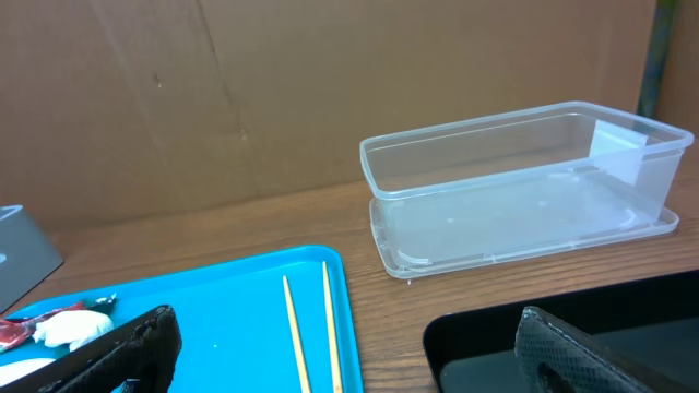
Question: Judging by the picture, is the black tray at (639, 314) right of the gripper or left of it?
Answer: Right.

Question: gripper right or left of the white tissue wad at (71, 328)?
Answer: Right.

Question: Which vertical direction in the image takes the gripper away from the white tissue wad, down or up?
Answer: Up.

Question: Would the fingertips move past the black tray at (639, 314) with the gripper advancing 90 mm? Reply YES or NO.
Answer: NO.

